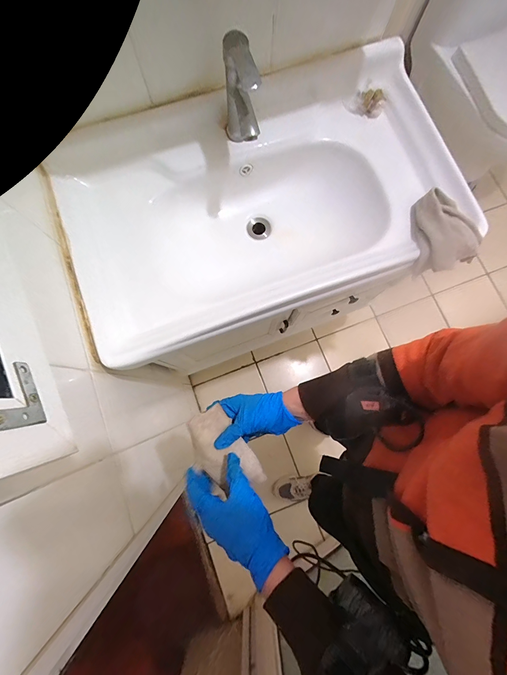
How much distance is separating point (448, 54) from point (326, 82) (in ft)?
2.408

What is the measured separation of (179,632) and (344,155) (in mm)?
1933

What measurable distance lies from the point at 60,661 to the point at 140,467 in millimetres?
292

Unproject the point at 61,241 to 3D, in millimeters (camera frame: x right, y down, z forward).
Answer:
(-366, -183, 558)

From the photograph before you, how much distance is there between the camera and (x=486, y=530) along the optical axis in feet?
0.701

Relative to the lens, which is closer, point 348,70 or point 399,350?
point 399,350

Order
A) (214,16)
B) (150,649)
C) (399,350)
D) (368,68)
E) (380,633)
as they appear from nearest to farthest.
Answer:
(380,633) → (399,350) → (214,16) → (368,68) → (150,649)

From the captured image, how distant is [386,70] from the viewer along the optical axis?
0.604 meters

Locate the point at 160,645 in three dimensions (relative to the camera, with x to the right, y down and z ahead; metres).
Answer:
(-0.417, 1.390, 1.317)

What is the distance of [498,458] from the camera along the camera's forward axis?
0.211m

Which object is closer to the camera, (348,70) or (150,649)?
(348,70)

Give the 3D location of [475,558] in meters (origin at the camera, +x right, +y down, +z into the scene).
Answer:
(0.164, 0.163, 0.215)

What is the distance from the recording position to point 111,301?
0.587 metres

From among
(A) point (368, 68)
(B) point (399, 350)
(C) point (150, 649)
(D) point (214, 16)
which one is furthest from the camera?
(C) point (150, 649)

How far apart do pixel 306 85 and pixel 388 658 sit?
92.3 centimetres

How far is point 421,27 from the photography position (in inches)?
41.68

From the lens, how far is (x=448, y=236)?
1.935 ft

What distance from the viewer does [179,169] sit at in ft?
2.076

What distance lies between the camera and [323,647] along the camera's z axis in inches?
11.44

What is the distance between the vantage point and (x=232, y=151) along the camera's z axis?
0.646m

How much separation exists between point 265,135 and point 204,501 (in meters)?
0.708

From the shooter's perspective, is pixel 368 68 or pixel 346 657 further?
pixel 368 68

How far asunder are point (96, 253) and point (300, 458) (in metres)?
1.117
